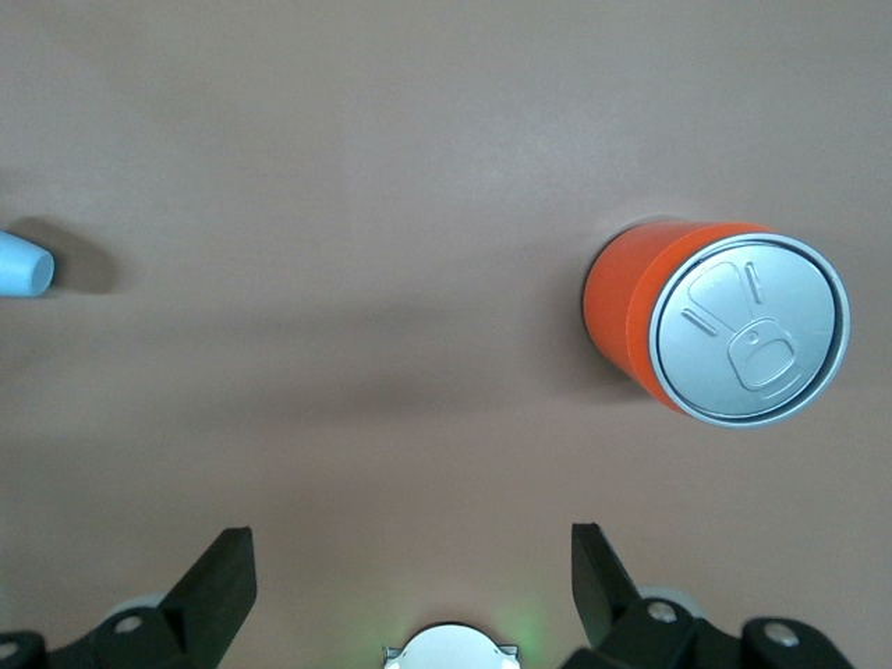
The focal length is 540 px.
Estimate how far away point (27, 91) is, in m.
0.60
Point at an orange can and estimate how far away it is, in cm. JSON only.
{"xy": [726, 317], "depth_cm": 43.4}
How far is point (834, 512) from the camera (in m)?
0.69
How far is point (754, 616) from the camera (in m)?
0.72
